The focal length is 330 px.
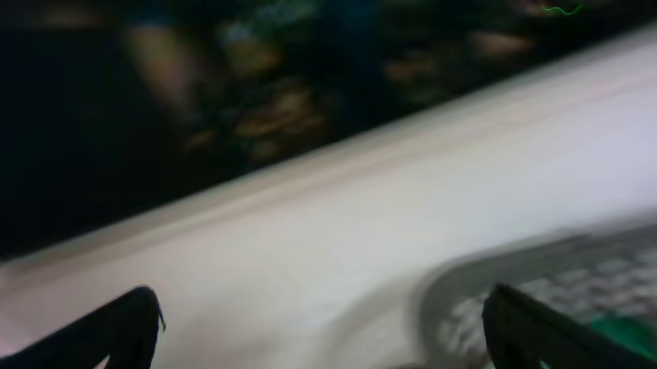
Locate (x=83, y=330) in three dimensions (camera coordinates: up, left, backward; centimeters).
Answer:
(-3.0, 5.0, -6.7)

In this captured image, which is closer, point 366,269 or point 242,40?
point 242,40

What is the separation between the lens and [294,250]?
0.460m

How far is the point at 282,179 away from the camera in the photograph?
423mm

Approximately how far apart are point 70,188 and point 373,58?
46.2 cm

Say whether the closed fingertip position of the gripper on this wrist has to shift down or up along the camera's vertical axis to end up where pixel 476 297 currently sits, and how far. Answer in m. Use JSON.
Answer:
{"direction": "down", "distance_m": 0.078}

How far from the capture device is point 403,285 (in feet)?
1.576

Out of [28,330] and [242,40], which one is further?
[28,330]

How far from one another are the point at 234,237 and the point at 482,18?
0.408 meters

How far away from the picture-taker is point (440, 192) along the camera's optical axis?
41.7 cm

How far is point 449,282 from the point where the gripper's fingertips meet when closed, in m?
0.262

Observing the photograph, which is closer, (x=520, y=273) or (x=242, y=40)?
(x=520, y=273)

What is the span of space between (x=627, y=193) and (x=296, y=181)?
0.414m

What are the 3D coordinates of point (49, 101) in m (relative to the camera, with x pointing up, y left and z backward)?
(0.108, 0.366, -0.431)

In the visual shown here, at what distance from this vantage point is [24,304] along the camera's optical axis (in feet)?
1.716

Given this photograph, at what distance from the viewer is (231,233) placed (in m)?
0.451

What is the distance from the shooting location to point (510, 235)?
0.439m

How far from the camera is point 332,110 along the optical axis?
420 millimetres

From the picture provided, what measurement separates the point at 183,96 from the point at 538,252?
1.443ft

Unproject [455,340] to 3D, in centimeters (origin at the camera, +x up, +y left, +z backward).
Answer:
(-14.9, -11.9, -31.6)

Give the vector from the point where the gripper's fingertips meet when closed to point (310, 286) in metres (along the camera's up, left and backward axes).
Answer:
(-0.114, 0.027, -0.390)

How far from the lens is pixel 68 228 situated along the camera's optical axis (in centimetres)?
49.9

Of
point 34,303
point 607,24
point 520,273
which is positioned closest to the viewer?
point 520,273

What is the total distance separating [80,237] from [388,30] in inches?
20.56

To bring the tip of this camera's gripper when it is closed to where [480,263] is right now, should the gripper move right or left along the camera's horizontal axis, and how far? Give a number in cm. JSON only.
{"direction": "right", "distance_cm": 15.0}

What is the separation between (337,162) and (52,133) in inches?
15.33

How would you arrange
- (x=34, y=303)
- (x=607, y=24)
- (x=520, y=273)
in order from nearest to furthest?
(x=520, y=273), (x=607, y=24), (x=34, y=303)
